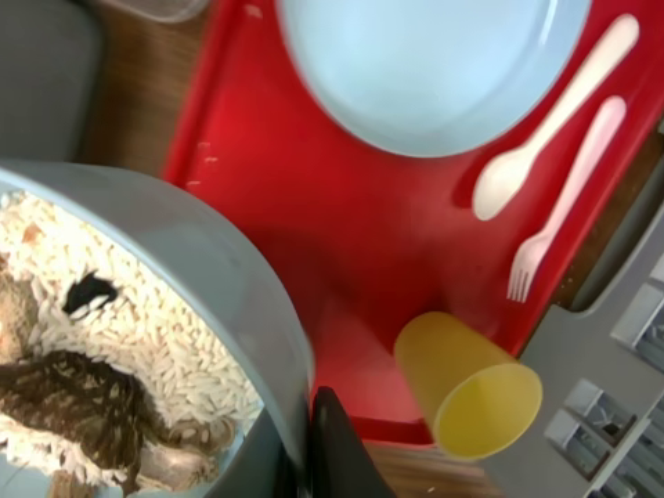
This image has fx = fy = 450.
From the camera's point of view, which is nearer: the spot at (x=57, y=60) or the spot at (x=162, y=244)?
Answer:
the spot at (x=162, y=244)
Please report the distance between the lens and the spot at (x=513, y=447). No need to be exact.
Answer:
386 millimeters
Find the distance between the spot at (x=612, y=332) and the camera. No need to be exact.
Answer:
339 millimeters
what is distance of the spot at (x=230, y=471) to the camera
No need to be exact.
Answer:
60 millimeters
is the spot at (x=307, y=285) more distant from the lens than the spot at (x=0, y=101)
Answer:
yes
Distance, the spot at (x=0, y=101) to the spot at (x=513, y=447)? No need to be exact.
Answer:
436 millimeters
